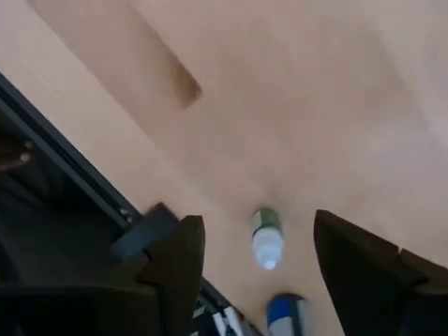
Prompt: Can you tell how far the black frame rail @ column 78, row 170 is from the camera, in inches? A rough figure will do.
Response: approximately 8 inches

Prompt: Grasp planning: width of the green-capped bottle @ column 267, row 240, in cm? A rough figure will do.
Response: approximately 2 centimeters

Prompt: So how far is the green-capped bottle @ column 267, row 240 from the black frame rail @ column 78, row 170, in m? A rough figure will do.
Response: approximately 0.13 meters

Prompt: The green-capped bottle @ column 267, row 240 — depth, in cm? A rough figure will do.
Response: approximately 18 centimeters

